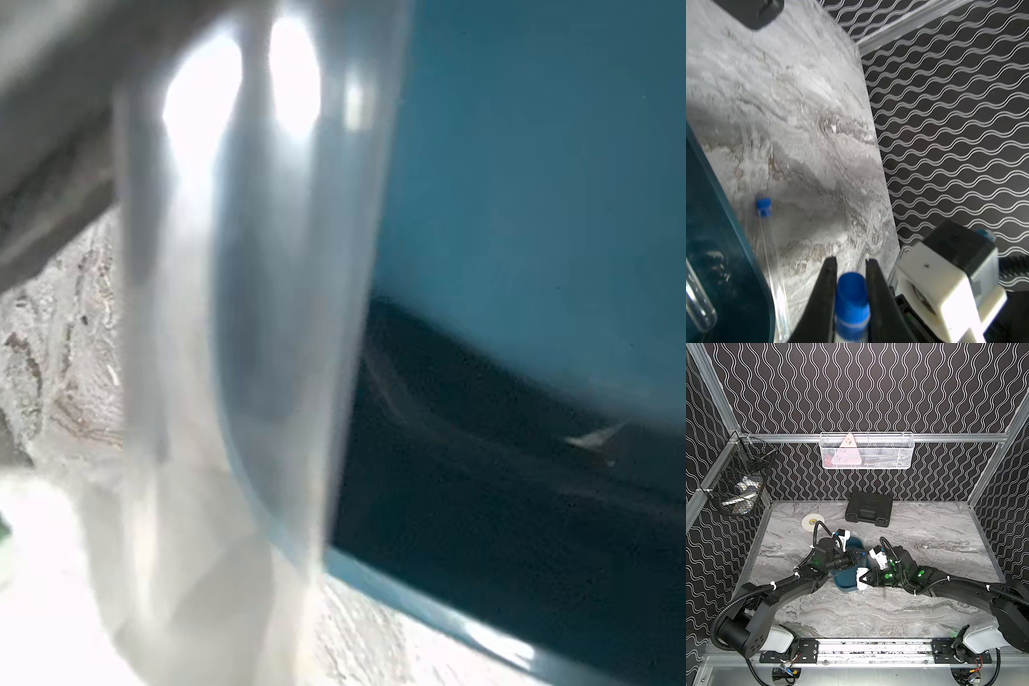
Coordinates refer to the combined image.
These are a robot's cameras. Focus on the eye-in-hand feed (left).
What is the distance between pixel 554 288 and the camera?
20.6 centimetres

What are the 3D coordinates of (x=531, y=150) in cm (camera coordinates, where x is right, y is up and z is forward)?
(4.3, 4.4, 20.9)

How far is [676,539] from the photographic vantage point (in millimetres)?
180

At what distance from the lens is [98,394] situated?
0.338m

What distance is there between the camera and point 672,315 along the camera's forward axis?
189 millimetres

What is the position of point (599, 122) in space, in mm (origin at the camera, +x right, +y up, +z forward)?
(56, 47, 199)

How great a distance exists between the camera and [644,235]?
7.57 inches

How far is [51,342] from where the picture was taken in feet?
1.199

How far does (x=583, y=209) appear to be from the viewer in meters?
0.202

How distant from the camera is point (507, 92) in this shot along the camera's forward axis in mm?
214

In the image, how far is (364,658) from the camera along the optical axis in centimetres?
24.4

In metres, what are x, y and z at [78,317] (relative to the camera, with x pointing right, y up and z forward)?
(-0.117, 0.011, 0.349)
